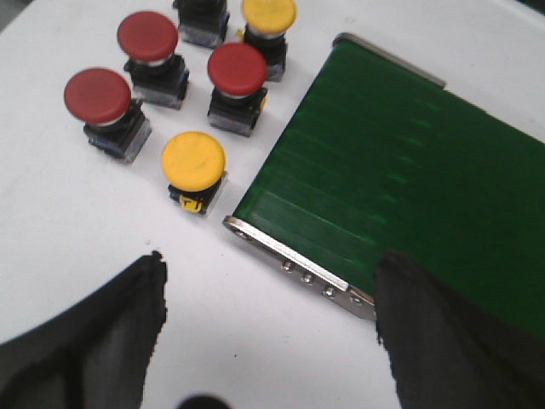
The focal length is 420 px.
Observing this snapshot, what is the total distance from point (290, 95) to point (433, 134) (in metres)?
0.12

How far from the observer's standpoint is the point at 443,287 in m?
0.09

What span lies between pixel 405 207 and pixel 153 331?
188 mm

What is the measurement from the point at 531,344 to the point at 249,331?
24.0cm

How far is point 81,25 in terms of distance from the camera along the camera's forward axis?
0.35m

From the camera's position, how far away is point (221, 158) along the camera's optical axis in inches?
9.88

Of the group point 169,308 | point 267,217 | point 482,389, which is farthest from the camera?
point 169,308

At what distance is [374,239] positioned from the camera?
24.8cm

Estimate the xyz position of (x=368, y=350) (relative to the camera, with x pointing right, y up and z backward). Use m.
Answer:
(0.067, -0.116, -0.297)

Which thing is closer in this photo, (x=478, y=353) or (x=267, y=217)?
(x=478, y=353)

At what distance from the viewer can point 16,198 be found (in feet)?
0.98

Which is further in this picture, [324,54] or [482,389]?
[324,54]

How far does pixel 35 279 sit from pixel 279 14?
0.24 meters

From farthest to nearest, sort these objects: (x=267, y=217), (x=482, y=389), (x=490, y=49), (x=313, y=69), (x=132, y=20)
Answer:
(x=490, y=49)
(x=313, y=69)
(x=132, y=20)
(x=267, y=217)
(x=482, y=389)

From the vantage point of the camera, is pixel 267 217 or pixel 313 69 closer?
pixel 267 217

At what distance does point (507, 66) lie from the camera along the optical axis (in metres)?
0.38

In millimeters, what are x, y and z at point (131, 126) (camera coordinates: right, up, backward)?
(-97, 40, -286)

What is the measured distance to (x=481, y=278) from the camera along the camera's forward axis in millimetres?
248

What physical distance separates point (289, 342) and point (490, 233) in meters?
0.15

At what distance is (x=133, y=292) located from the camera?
96mm

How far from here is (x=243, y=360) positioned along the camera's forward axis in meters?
0.29

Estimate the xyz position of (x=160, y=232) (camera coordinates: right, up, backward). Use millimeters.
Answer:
(-82, -34, -304)

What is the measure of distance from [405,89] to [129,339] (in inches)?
9.60
